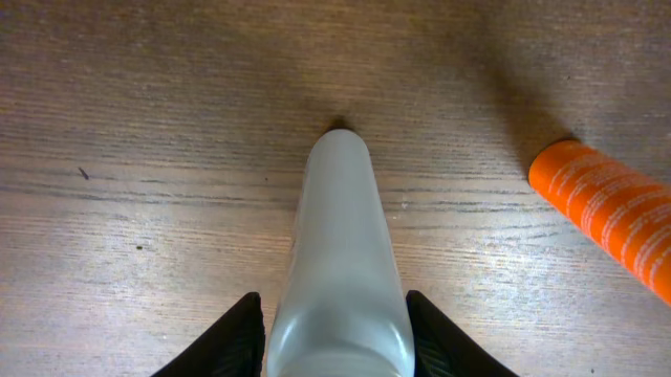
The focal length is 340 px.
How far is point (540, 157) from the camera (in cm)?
14.9
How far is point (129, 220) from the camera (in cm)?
16.8
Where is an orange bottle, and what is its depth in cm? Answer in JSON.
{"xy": [613, 202], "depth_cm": 11.0}
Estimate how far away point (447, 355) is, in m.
0.062
